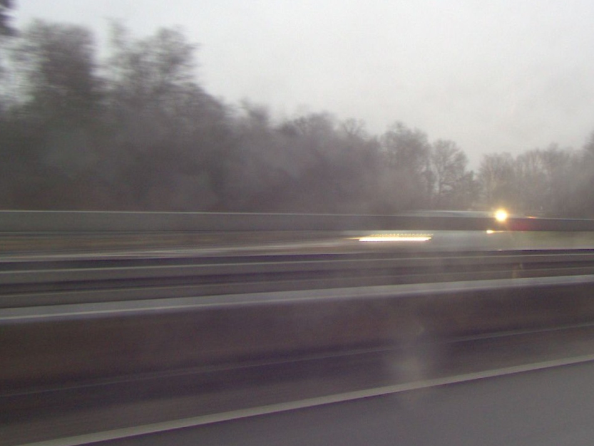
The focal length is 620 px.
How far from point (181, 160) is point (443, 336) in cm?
3747

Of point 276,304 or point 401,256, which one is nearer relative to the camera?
point 401,256

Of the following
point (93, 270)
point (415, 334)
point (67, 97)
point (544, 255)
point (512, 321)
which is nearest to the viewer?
point (93, 270)

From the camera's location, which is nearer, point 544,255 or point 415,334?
point 415,334

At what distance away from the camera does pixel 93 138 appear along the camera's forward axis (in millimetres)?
35723

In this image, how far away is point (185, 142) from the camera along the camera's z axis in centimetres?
4252

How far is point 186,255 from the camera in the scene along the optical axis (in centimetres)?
699

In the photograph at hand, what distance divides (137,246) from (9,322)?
1401 millimetres

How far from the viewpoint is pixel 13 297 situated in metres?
5.56

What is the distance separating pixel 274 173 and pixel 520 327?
4351 cm

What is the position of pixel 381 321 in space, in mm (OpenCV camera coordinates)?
(977, 1086, 7034)

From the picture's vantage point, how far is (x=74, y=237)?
6029 mm

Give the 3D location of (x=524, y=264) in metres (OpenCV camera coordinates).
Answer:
(3.22, 0.57, 8.50)

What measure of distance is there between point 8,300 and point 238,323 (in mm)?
2239

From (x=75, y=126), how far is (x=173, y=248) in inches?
1242

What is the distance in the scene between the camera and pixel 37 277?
5.67 metres

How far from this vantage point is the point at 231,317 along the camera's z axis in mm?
6918

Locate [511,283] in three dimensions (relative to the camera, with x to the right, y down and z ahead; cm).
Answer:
(361, 97, 1013)

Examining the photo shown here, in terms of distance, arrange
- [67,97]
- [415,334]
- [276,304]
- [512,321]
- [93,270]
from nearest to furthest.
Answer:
[93,270] → [415,334] → [512,321] → [276,304] → [67,97]

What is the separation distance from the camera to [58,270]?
19.0ft

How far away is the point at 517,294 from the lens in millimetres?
9389

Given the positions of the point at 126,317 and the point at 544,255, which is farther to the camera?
the point at 544,255

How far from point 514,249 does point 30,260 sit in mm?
6855
